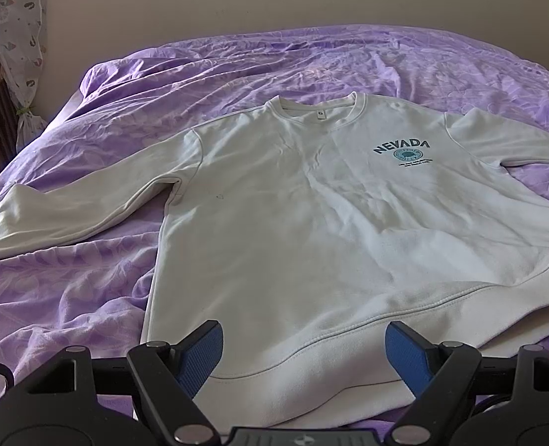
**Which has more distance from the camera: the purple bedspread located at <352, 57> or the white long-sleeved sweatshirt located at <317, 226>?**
the purple bedspread

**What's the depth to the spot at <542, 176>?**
approx. 45.1 cm

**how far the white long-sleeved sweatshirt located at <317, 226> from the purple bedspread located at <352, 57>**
approx. 75.5 cm

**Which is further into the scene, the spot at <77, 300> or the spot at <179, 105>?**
the spot at <179, 105>

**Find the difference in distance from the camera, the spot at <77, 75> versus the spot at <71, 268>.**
approx. 145.6 cm

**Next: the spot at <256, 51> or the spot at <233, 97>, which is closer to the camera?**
the spot at <233, 97>

